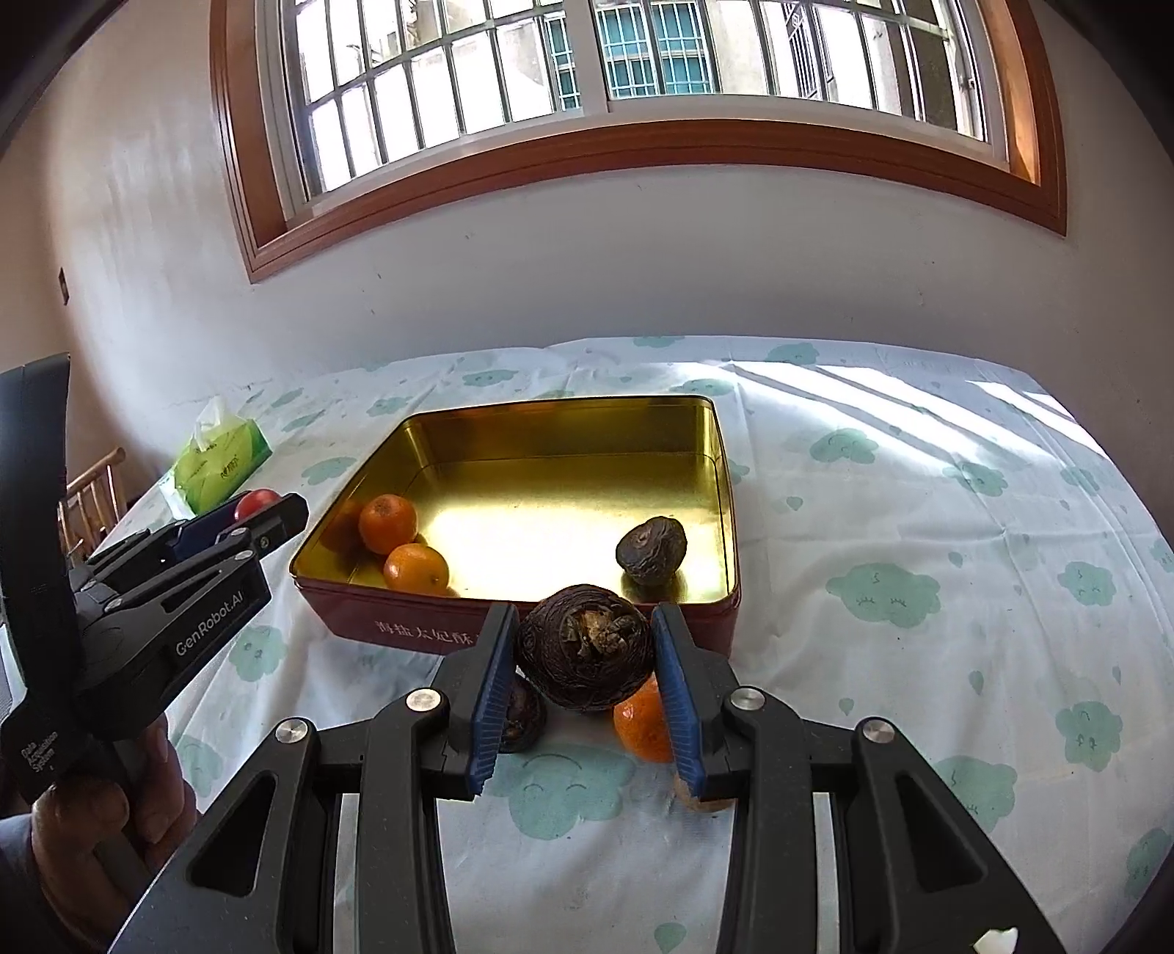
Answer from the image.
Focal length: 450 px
Can the hand, opened 0.01 meters, get around the small dark wrinkled fruit at 651,550?
Options: Yes | No
No

Which is closer to where the photo was taken from, the cloud-print cloth or the dark brown wrinkled fruit at 584,645?
Options: the cloud-print cloth | the dark brown wrinkled fruit
the dark brown wrinkled fruit

If I'm looking through this camera, how far away is the small dark wrinkled fruit at 651,550?
Options: 0.223 meters | 0.489 meters | 0.102 meters
0.223 meters

Find the depth of the tin.
Options: 0.058 meters | 0.117 meters | 0.468 meters | 0.234 meters
0.234 meters

Determine the distance from the tin at 722,470 to the cloud-print cloth at 954,587.
Options: 0.553 meters | 0.296 meters | 1.032 meters | 0.159 meters
0.159 meters

